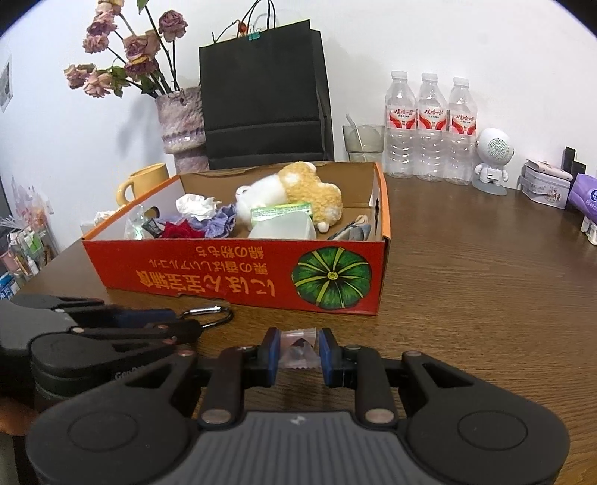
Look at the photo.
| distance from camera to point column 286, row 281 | 21.6 cm. |
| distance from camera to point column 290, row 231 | 25.9 cm. |
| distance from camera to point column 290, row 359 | 12.9 cm. |
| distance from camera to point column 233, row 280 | 22.9 cm. |
